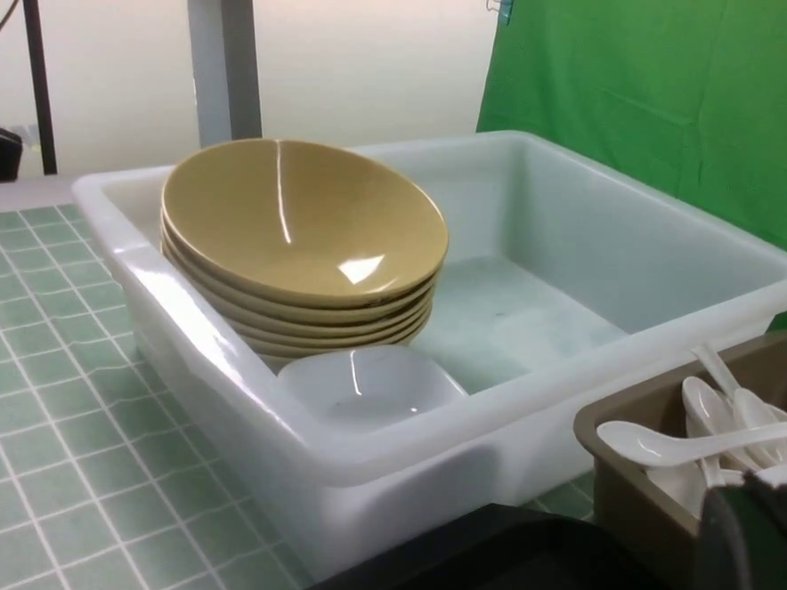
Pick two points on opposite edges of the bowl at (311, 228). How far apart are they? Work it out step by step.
True span: about 22.7 cm
Edges: (162, 206), (448, 242)
Span in the image = sqrt((448 - 162)^2 + (242 - 206)^2) = 288 px
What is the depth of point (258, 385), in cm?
46.7
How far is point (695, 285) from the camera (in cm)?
80.3
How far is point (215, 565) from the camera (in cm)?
53.3
